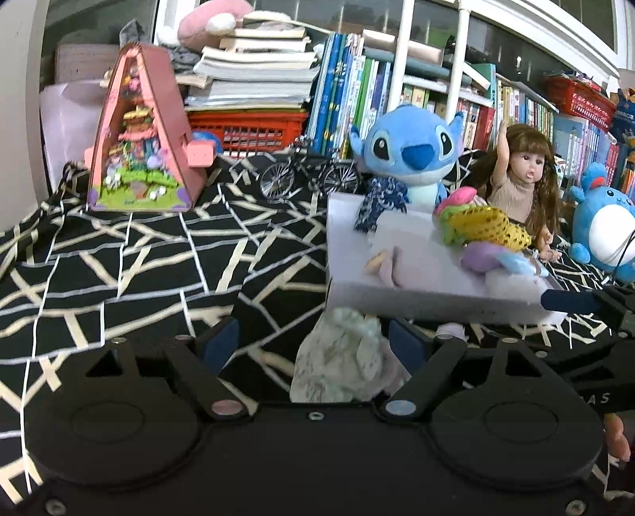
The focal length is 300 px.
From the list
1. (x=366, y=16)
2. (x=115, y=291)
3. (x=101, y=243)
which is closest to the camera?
(x=115, y=291)

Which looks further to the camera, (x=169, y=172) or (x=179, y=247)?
(x=169, y=172)

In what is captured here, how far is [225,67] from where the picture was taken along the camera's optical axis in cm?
39.5

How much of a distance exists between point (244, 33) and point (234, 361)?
506 mm

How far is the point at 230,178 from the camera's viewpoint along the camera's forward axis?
18.61 inches

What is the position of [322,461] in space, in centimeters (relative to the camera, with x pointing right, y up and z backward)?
(0.1, -3.9, -4.4)

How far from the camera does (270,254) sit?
31.5 centimetres

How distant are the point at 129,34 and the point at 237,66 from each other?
294 millimetres

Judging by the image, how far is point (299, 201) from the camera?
1.542 ft

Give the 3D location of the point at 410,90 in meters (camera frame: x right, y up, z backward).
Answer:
(0.175, 0.297, -0.472)

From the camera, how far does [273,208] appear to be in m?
0.43

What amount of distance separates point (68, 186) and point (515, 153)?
74.8cm

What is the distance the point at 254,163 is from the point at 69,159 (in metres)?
0.33

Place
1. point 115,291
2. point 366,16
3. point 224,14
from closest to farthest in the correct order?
1. point 115,291
2. point 224,14
3. point 366,16

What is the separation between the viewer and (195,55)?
0.46 m

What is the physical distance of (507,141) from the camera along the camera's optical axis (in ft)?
1.37

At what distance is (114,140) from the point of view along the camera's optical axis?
13.06 inches

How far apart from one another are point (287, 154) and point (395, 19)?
557 millimetres

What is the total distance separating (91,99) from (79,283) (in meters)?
0.37

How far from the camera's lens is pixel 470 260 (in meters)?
0.33

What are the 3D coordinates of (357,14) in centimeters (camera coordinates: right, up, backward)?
(11.3, 63.0, -60.1)

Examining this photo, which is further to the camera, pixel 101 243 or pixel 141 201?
pixel 141 201

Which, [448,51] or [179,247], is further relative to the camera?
[448,51]
